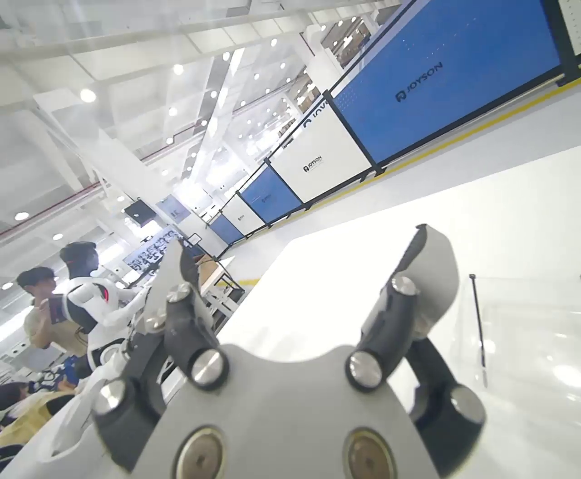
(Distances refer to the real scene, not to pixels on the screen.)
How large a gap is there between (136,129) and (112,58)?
5.278ft

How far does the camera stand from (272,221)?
4189 millimetres

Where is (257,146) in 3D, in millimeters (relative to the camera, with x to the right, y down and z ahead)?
(-1083, -2441, 6054)

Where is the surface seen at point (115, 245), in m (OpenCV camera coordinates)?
(-4.315, 0.410, 4.840)

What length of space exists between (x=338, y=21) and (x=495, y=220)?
7217 millimetres

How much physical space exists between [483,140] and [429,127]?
1.780 ft

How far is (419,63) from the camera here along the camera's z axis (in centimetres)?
169.9

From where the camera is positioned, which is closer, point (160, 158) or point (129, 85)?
point (129, 85)

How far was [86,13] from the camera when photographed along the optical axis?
2.75 m

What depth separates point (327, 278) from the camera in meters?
0.48

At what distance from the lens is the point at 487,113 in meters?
1.70

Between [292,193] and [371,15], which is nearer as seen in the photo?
[292,193]

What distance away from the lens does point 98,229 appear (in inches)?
186.36

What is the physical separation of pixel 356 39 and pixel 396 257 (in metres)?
7.18

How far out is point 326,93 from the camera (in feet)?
7.18

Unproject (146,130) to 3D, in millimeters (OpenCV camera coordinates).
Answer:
(-3471, -2302, 4752)

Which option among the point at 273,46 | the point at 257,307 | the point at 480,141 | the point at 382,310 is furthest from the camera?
the point at 273,46

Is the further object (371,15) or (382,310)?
(371,15)

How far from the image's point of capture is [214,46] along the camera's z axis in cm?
399.5

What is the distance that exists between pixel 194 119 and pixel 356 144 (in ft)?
16.31

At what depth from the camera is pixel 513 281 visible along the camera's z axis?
230 millimetres

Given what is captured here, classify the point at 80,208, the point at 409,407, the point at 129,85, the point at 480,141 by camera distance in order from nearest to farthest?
the point at 409,407
the point at 480,141
the point at 129,85
the point at 80,208

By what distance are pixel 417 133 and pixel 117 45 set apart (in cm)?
479.4
